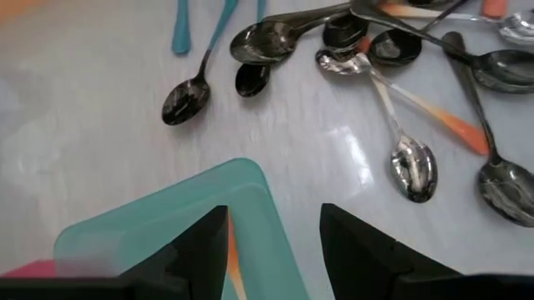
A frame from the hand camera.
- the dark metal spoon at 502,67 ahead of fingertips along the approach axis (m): 0.166
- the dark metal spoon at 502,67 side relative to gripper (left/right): right
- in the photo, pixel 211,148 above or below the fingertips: above
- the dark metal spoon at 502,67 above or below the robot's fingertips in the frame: above
